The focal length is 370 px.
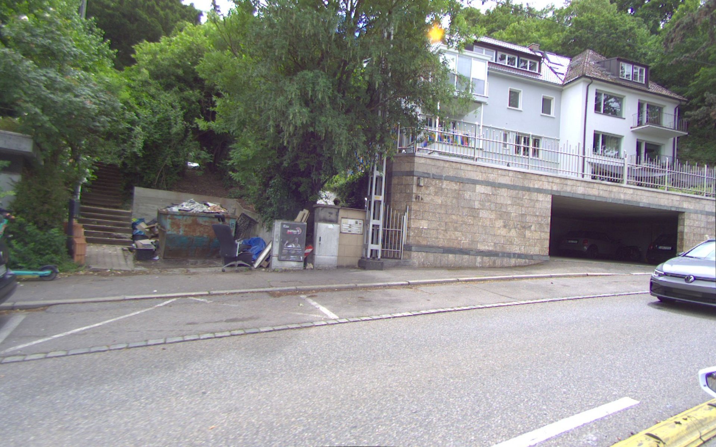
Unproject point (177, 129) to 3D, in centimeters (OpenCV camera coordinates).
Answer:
(-680, -347, 1364)

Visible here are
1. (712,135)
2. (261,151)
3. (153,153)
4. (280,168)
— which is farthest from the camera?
(712,135)

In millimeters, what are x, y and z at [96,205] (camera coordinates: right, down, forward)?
(-8466, -640, 11738)

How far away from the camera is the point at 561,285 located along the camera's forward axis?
895 cm

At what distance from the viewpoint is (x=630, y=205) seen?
48.8 ft

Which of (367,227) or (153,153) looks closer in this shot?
(367,227)

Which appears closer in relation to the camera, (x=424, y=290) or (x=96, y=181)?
(x=424, y=290)

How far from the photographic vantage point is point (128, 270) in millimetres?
7745

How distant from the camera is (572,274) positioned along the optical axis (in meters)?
10.8

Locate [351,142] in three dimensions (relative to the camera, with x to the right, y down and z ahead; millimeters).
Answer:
(-217, -1834, 8312)

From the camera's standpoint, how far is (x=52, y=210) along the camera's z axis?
7.90m

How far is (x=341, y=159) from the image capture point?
8705mm

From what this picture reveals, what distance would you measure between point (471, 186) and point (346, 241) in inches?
183

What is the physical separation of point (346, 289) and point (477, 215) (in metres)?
6.29

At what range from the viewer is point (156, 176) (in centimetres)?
1404

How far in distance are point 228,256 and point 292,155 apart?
10.7 feet

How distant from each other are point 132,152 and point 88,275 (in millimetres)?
8345

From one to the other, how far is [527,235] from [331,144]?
819 centimetres

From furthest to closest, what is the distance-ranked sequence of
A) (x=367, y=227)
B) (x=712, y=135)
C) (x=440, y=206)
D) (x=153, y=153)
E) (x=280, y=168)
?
(x=712, y=135) > (x=153, y=153) > (x=440, y=206) > (x=280, y=168) > (x=367, y=227)

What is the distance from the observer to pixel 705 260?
7.45 metres

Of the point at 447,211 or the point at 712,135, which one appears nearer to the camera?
the point at 447,211

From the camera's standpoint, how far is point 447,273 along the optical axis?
31.0 feet

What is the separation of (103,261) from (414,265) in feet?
25.5
